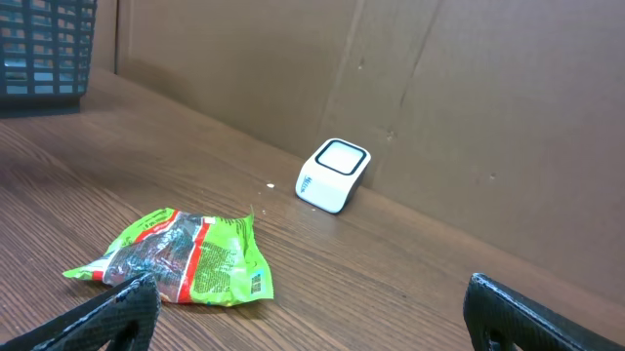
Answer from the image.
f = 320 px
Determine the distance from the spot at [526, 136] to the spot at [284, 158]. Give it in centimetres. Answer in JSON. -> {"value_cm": 44.5}
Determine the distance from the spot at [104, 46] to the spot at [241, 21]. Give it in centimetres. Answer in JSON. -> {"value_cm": 52.4}
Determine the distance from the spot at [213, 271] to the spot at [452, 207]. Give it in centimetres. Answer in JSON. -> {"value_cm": 46.4}
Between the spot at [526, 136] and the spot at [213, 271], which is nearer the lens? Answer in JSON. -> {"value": "spot at [213, 271]"}
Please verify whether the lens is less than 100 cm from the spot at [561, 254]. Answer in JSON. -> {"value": true}
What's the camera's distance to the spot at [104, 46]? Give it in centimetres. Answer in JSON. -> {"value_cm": 94.8}
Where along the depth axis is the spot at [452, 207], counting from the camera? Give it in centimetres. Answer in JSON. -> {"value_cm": 59.4}
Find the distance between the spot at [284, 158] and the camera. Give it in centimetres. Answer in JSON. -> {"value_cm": 68.6}
